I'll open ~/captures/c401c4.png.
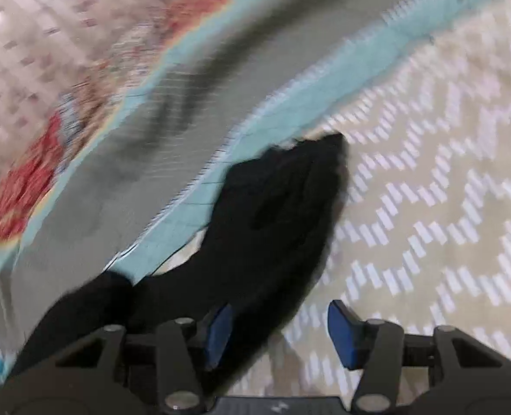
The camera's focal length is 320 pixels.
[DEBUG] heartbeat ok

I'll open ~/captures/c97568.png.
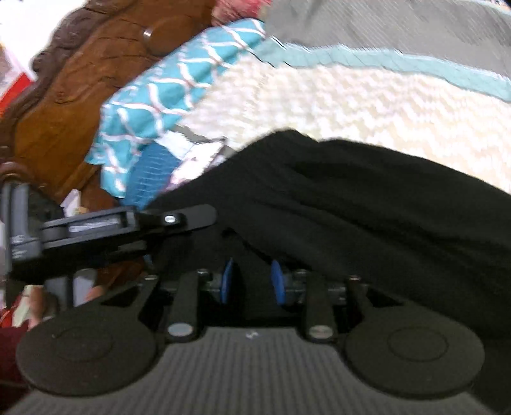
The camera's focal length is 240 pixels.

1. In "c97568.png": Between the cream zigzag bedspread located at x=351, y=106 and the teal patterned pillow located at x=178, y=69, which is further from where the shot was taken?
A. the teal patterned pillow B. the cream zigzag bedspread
A
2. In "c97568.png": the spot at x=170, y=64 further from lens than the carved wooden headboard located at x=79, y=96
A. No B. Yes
A
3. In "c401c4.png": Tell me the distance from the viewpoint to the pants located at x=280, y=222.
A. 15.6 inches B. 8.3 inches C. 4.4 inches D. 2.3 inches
B
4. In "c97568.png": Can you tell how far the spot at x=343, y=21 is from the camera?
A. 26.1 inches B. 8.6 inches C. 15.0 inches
C
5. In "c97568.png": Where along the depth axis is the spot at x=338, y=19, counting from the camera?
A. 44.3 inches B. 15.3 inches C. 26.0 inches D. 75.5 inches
B
